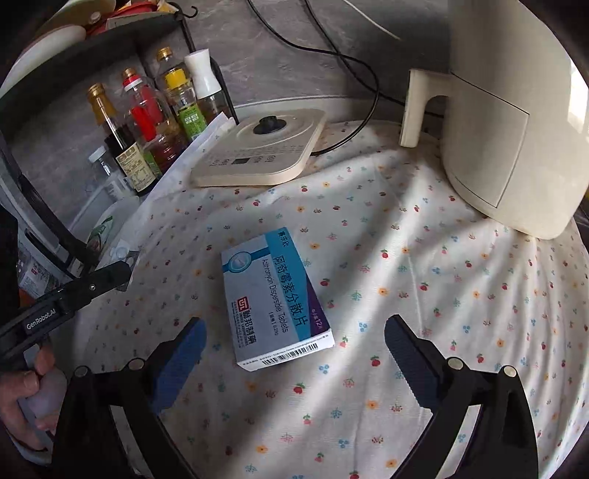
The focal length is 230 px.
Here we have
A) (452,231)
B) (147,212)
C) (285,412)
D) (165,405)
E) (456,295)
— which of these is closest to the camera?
(165,405)

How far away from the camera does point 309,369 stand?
137 mm

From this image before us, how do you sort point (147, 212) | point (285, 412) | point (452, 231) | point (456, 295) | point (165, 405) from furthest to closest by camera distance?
point (147, 212) > point (452, 231) > point (456, 295) > point (285, 412) > point (165, 405)

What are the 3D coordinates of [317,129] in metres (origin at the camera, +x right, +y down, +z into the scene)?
(0.034, -0.185, 0.303)

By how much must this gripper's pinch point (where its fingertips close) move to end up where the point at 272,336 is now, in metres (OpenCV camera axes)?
(-0.014, 0.015, 0.005)

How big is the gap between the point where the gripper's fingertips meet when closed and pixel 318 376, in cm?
4.9

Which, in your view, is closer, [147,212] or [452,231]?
[452,231]

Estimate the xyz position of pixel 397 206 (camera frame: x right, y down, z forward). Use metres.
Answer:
(0.102, -0.045, 0.204)

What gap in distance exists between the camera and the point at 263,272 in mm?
169

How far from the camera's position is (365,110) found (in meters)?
0.333

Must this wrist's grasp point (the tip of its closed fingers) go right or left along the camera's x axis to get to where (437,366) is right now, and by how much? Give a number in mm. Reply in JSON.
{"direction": "right", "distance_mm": 51}

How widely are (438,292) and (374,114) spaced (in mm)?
330

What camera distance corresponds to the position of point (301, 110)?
1.195ft

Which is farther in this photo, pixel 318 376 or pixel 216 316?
pixel 216 316

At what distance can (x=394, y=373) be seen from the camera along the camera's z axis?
5.08 inches

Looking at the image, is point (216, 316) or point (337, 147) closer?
point (216, 316)

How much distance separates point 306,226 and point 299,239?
0.017m

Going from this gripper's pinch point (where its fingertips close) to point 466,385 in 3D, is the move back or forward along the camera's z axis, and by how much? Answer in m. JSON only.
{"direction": "back", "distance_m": 0.080}

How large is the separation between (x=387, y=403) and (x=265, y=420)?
8.2 cm

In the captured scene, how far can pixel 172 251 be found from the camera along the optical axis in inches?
9.47

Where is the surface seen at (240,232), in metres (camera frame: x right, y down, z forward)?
(-0.057, -0.022, 0.236)

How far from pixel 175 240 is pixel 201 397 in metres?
0.185

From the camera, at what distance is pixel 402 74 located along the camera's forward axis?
260 mm

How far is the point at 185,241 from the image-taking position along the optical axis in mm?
245

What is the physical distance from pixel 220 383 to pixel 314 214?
17.8cm

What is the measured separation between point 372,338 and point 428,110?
37.3 cm

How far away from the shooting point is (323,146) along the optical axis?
30.2cm
